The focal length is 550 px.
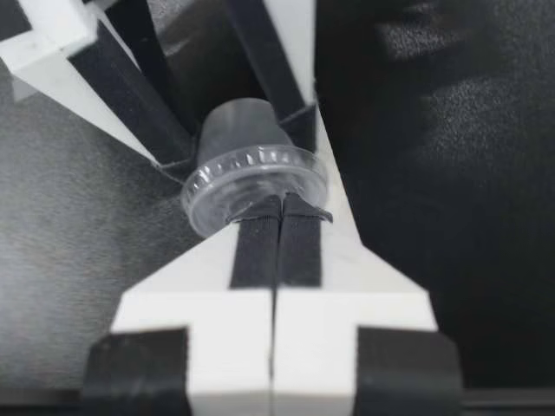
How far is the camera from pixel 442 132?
0.587 ft

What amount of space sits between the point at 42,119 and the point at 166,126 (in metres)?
0.108

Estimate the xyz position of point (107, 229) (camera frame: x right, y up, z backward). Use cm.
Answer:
(-6.3, -0.5, -21.0)

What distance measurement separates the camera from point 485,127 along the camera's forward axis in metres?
0.175

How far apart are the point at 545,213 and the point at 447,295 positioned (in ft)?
0.126

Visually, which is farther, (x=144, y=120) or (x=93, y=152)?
(x=93, y=152)

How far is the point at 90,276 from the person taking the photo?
210 millimetres

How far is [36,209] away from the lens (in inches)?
8.71

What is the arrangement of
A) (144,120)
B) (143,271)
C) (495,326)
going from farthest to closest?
1. (143,271)
2. (495,326)
3. (144,120)

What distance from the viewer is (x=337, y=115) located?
0.190 m

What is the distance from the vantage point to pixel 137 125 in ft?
0.457

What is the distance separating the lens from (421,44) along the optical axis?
18.5 cm

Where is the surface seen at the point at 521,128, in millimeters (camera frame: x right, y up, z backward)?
(77, 27, -172)

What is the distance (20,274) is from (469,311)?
0.168 metres

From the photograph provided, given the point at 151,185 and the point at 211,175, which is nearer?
the point at 211,175

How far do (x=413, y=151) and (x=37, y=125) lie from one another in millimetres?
151

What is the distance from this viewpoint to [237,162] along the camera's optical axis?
0.141 m
